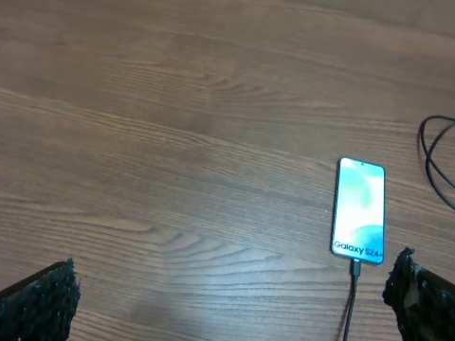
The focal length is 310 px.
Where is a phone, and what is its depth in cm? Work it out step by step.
Location: (357, 238)
Edge pixels: (335, 208), (384, 212)
Size in pixels = sqrt((384 - 335)^2 + (212 - 208)^2) = 49 px
True size: about 7.6 cm
Distance = focal length * true size / size in pixels = 310 * 7.6 / 49 = 48.1 cm
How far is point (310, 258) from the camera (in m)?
0.432
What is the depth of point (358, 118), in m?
0.539
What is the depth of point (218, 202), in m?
0.452
